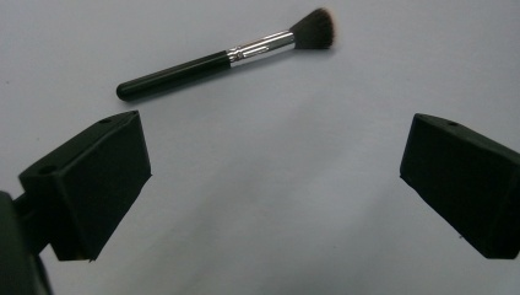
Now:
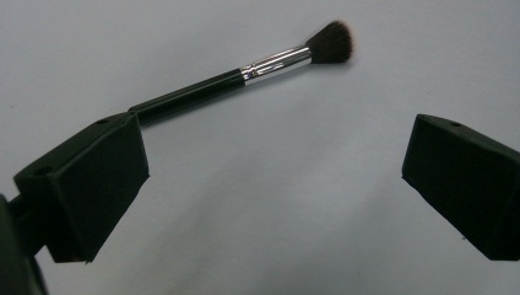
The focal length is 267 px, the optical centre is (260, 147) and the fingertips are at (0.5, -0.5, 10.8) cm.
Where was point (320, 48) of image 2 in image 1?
[304, 33]
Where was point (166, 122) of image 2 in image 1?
[154, 99]
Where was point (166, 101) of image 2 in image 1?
[154, 79]
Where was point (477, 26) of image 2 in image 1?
[457, 19]
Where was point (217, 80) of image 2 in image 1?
[203, 61]
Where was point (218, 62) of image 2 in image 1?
[206, 45]
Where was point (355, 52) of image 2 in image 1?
[336, 38]
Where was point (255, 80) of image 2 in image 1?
[240, 62]
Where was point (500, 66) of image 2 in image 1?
[479, 57]
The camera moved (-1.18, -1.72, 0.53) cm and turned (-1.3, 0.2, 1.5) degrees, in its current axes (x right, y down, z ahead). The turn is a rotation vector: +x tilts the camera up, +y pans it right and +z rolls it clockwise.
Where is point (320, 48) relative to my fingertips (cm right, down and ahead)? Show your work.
Match in image 1: (304, 33)
Lens distortion: small
With the camera's turn undone = (304, 33) rotated by (1.3, -0.2, -1.5) degrees = (300, 25)
Parallax in y = 25 - 48 = -23 px
Pixels from centre = 25 - 147 = -122 px
Depth = (focal length * move down - pixels from centre * move ahead) / parallax = (267 * (-1.72) - (-122) * 0.53) / (-23) = (-459.24 - (-64.66)) / (-23) = -394.58 / (-23) = 17.2 cm
Right of the camera = (x - centre x) * depth / focal length = (320 - 260) * 17.2 / 267 = 3.9 cm
Down from the camera = (y - centre y) * depth / focal length = (48 - 147) * 17.2 / 267 = -6.4 cm
From the fingertips = (right, down, depth) - fingertips = (3.9, -6.4, 17.2) - (0.5, -0.5, 10.8) = (3.4, -5.9, 6.4) cm
Is that point where the fingertips would close? no
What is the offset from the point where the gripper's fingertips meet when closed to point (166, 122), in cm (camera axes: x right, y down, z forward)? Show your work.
Match in image 1: (154, 99)
Lens distortion: small
With the camera's turn undone = (154, 99) rotated by (1.3, -0.2, -1.5) degrees = (151, 95)
Parallax in y = 95 - 122 = -27 px
Pixels from centre = 95 - 147 = -52 px
Depth = (focal length * move down - pixels from centre * move ahead) / parallax = (267 * (-1.72) - (-52) * 0.53) / (-27) = (-459.24 - (-27.56)) / (-27) = -431.68 / (-27) = 16.0 cm
Right of the camera = (x - centre x) * depth / focal length = (166 - 260) * 16.0 / 267 = -5.6 cm
Down from the camera = (y - centre y) * depth / focal length = (122 - 147) * 16.0 / 267 = -1.5 cm
From the fingertips = (right, down, depth) - fingertips = (-5.6, -1.5, 16.0) - (0.5, -0.5, 10.8) = (-6.1, -1.0, 5.2) cm
Is that point where the fingertips would close? no
